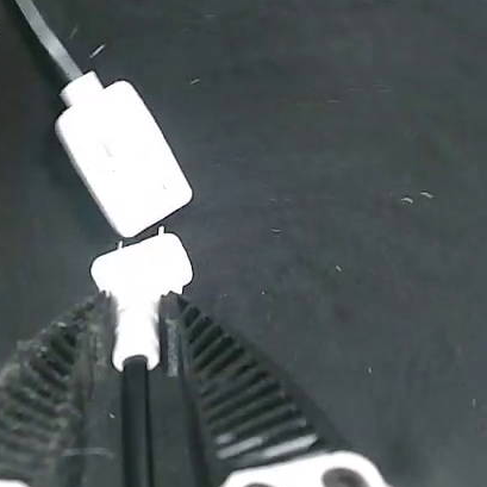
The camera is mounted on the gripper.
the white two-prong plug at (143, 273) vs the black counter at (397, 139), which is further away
the black counter
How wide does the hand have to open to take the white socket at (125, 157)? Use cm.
3.3 cm
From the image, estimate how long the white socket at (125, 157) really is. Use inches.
2.3 in
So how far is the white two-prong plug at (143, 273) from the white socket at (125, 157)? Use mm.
65 mm
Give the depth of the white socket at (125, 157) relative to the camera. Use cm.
19.0 cm
